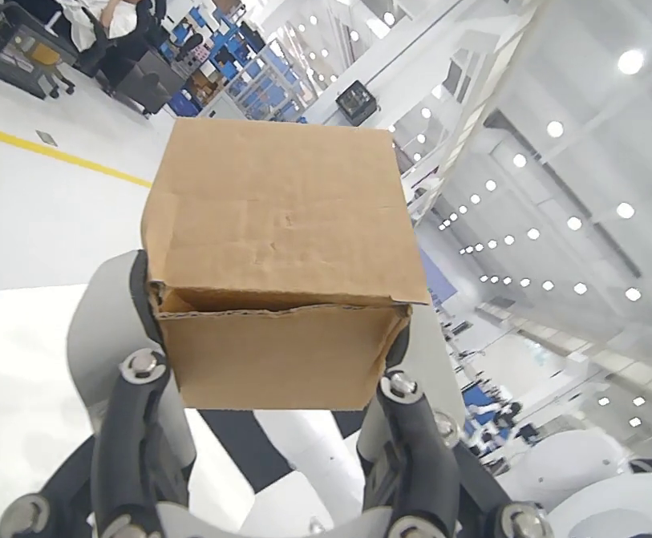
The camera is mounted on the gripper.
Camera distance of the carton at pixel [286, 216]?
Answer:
Approximately 0.11 m.
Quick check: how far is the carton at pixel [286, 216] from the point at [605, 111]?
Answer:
Approximately 8.21 m.
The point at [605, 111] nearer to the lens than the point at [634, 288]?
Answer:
Yes.
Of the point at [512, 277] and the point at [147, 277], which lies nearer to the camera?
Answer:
The point at [147, 277].
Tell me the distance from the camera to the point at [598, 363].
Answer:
Approximately 7.74 m.
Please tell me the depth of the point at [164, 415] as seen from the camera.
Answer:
Approximately 0.08 m.
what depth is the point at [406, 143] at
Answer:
Approximately 8.84 m.
